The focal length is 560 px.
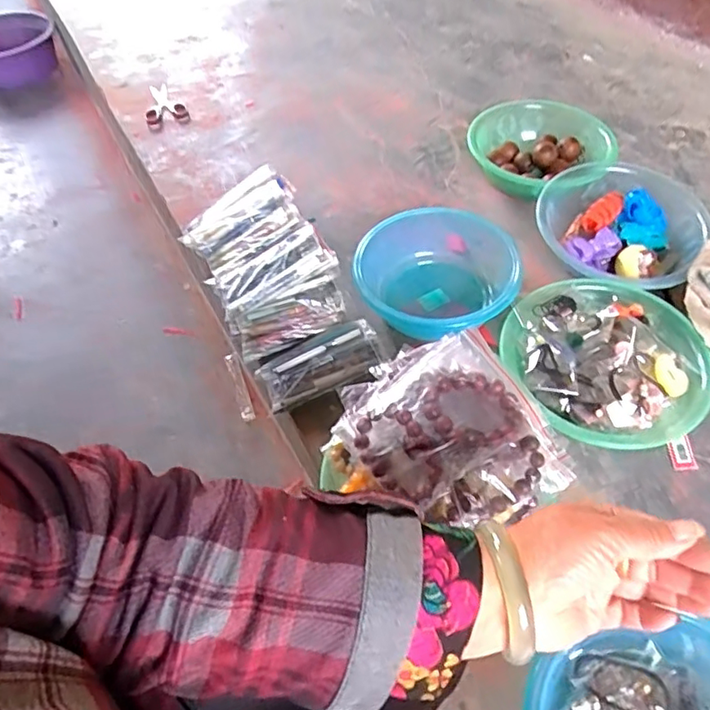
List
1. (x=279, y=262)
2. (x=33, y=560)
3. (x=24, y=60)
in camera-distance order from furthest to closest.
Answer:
(x=24, y=60)
(x=279, y=262)
(x=33, y=560)

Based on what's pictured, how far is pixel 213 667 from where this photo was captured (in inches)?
11.06

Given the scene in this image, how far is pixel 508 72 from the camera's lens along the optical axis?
117.4 centimetres

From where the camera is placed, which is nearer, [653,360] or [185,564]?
[185,564]

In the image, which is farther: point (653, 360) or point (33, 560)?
point (653, 360)

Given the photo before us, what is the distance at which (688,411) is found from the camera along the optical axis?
615 mm

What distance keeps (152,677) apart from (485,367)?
1.185ft

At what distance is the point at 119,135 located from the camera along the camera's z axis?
130.4cm

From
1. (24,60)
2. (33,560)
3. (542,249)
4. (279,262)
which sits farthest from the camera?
(24,60)

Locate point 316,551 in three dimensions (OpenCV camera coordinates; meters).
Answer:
(-0.020, 0.102, 0.293)

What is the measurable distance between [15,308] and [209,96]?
23.69 inches

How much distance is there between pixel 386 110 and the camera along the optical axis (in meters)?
1.219

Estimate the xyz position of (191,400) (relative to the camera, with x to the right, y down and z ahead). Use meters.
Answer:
(-0.297, 0.083, 1.025)

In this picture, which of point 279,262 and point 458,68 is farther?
point 458,68

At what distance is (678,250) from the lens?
802 millimetres

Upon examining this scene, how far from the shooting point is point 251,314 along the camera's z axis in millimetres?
757

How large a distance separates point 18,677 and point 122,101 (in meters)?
1.279

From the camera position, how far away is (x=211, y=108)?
3.877ft

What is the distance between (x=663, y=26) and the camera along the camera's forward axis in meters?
1.246

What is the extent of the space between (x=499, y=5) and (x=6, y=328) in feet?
4.251

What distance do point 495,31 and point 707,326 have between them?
3.007 feet

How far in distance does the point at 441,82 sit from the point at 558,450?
0.907 m

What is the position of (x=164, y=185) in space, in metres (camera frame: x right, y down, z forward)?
(-0.366, -0.328, 1.083)
